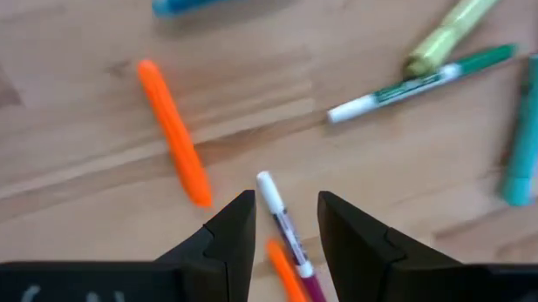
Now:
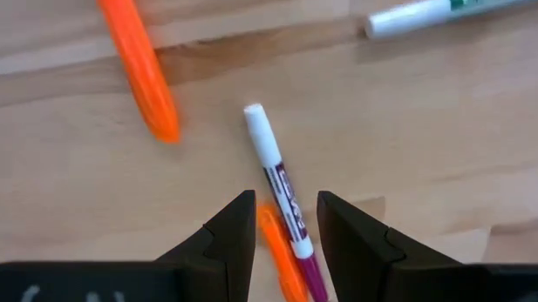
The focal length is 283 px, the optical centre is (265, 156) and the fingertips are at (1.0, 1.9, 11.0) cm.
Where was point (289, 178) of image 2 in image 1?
[292, 218]
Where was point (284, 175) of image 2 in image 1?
[288, 216]
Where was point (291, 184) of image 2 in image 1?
[294, 221]
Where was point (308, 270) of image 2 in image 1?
[311, 287]
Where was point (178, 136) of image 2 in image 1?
[210, 202]
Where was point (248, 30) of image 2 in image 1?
[253, 126]
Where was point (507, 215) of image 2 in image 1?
[442, 224]
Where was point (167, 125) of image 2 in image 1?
[203, 193]
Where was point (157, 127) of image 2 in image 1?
[195, 195]
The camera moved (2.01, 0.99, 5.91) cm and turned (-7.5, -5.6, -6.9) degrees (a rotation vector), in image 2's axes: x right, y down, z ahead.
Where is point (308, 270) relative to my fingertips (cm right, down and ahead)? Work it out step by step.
Match in image 1: (311, 287)
Lens distortion: small
With the camera's turn undone = (311, 287) rotated by (7.5, 5.6, 6.9) degrees = (323, 252)
Parallax in y = 252 - 270 = -18 px
Pixels from centre = 252 - 156 = 96 px
Depth = (focal length * move down - pixels from centre * move ahead) / parallax = (283 * 0.99 - 96 * 5.91) / (-18) = (280.17 - 567.36) / (-18) = -287.19 / (-18) = 16.0 cm
Right of the camera = (x - centre x) * depth / focal length = (308 - 265) * 16.0 / 283 = 2.4 cm
Down from the camera = (y - centre y) * depth / focal length = (270 - 156) * 16.0 / 283 = 6.4 cm
Offset = (right, down, depth) - fingertips = (2.4, 6.4, 16.0) - (1.0, 1.9, 11.0) = (1.4, 4.5, 5.0) cm
Would closing now pinch that exact spot? no
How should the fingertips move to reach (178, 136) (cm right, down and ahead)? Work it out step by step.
Match in image 1: (210, 202)
Lens distortion: small
With the camera's turn undone = (210, 202) rotated by (7.5, 5.6, 6.9) degrees = (236, 159)
Parallax in x = 236 - 178 = 58 px
Pixels from centre = 236 - 265 = -29 px
Depth = (focal length * move right - pixels from centre * move ahead) / parallax = (283 * 2.01 - (-29) * 5.91) / 58 = (568.83 - (-171.39)) / 58 = 740.22 / 58 = 12.8 cm
Right of the camera = (x - centre x) * depth / focal length = (178 - 265) * 12.8 / 283 = -3.9 cm
Down from the camera = (y - centre y) * depth / focal length = (136 - 156) * 12.8 / 283 = -0.9 cm
Offset = (right, down, depth) - fingertips = (-3.9, -0.9, 12.8) - (1.0, 1.9, 11.0) = (-4.9, -2.8, 1.8) cm
Would closing now pinch that exact spot? no
